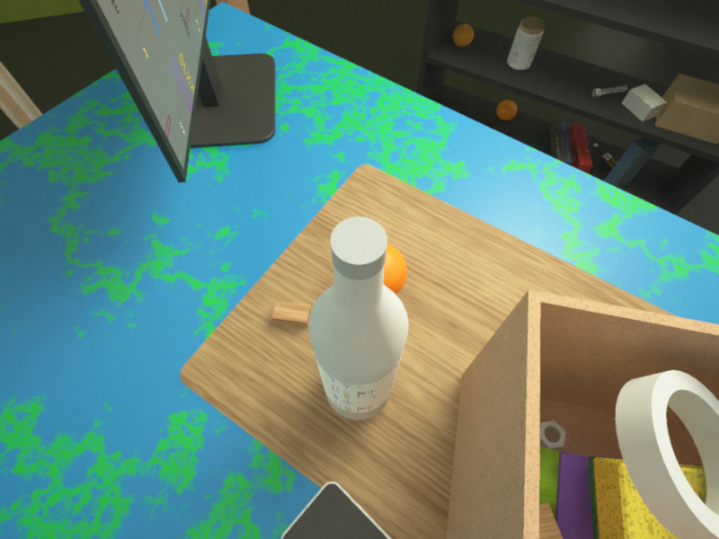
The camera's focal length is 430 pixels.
- the spot at (230,22) depth value: 831 mm.
- 3D distance between the monitor @ (171,75) and the block @ (291,313): 294 mm.
- range to the block @ (291,313): 511 mm.
- the monitor @ (171,75) distance to camera: 460 mm.
- d(the spot at (628,99), the bottle @ (358,322)): 1287 mm.
- range to the spot at (562,439): 442 mm.
